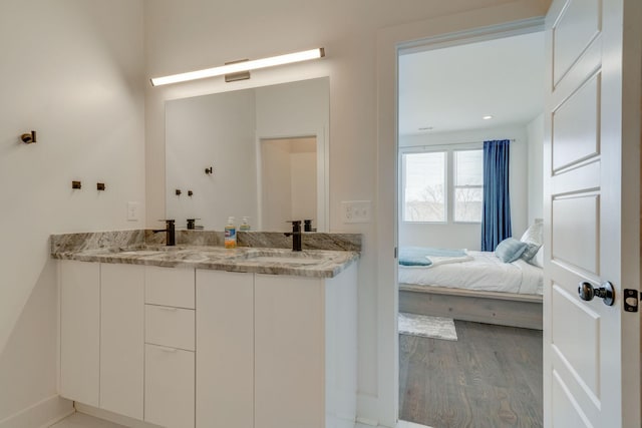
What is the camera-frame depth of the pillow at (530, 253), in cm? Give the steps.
Opposite edges: (533, 242), (527, 263)
Real size across the view ≈ 22.2 cm
Size in pixels = √((533 - 527)² + (263 - 242)²) = 22 px
Focal length ≈ 310 px
Depth = focal length × real size / size in pixels = 310 × 22.2 / 22 = 312.8 cm
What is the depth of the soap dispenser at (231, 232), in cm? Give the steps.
Opposite edges: (230, 216), (230, 248)
Real size across the view ≈ 19.4 cm
Size in pixels = 248 - 216 = 32 px
Depth = focal length × real size / size in pixels = 310 × 19.4 / 32 = 187.9 cm
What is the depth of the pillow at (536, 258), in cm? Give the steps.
Opposite edges: (543, 245), (529, 263)
Real size across the view ≈ 23.4 cm
Size in pixels = √((543 - 529)² + (263 - 245)²) = 23 px
Depth = focal length × real size / size in pixels = 310 × 23.4 / 23 = 315.4 cm
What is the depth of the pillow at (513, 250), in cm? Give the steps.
Opposite edges: (494, 249), (526, 249)
Real size across the view ≈ 34.4 cm
Size in pixels = 526 - 494 = 32 px
Depth = focal length × real size / size in pixels = 310 × 34.4 / 32 = 333.2 cm
